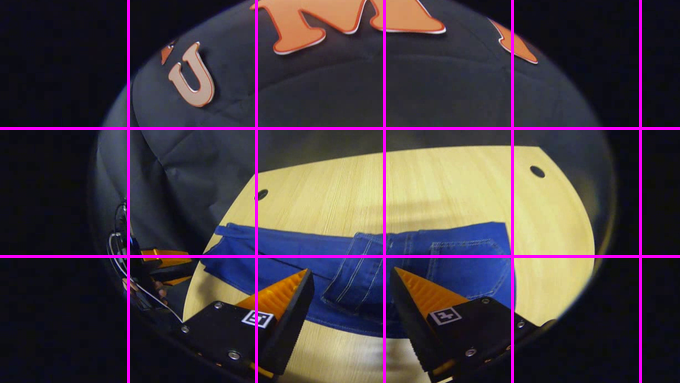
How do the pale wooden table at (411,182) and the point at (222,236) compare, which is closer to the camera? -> The pale wooden table at (411,182).
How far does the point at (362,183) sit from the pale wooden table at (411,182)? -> Roughly 10.4 centimeters.
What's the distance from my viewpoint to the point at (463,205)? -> Roughly 25.2 centimeters.
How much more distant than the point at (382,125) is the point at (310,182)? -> Roughly 5.8 centimeters.
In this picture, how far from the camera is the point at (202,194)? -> Roughly 63.8 centimeters.
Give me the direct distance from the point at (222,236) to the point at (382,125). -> Roughly 56.0 centimeters.
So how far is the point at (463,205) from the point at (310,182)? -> Roughly 34.6 centimeters.
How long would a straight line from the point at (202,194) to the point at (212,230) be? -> Roughly 28.6 centimeters.
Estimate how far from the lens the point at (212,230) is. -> Roughly 78.4 centimeters.
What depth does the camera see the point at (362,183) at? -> Roughly 37.6 centimeters.
